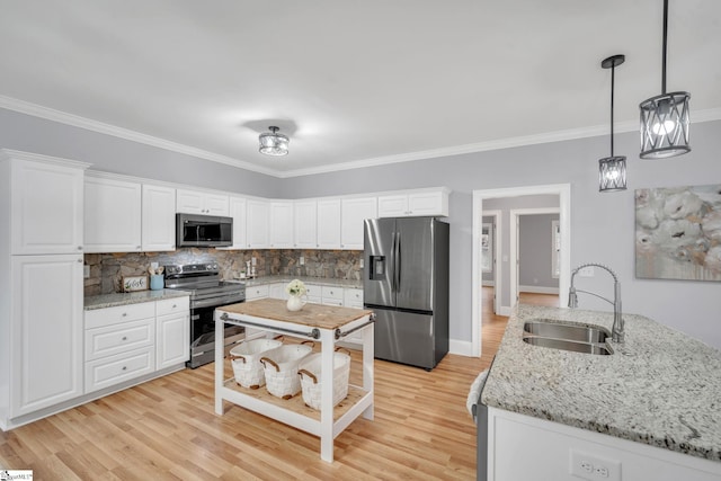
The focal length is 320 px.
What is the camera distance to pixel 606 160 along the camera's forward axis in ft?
7.29

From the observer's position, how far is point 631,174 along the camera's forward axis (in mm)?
3316

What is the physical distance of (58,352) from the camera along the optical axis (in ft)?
8.88

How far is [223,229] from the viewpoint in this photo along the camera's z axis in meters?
4.33

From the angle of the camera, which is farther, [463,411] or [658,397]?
[463,411]

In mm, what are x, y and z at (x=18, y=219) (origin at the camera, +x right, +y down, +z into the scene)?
(-2662, -167, 2492)

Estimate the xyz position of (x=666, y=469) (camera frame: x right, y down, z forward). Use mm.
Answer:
(905, 676, 947)

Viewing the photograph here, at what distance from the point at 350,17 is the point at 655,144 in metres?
1.63

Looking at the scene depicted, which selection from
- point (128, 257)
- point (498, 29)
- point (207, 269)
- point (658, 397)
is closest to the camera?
point (658, 397)

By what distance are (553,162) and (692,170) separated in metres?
1.17

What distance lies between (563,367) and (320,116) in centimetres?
288

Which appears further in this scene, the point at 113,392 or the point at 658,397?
the point at 113,392

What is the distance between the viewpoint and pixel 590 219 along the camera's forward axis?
349 cm

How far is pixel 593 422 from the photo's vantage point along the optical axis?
1.01m

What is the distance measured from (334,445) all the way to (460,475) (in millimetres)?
885

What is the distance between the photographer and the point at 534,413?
3.59 ft

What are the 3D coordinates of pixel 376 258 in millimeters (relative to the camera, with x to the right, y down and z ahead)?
(208, 229, 4070)

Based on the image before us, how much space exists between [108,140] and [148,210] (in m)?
0.85

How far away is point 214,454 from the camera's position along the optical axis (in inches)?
88.1

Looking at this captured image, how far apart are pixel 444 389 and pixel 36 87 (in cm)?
449

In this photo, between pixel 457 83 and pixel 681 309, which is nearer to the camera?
pixel 457 83

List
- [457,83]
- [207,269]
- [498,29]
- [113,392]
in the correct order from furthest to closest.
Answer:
[207,269] → [113,392] → [457,83] → [498,29]

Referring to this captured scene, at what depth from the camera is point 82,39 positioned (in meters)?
2.01
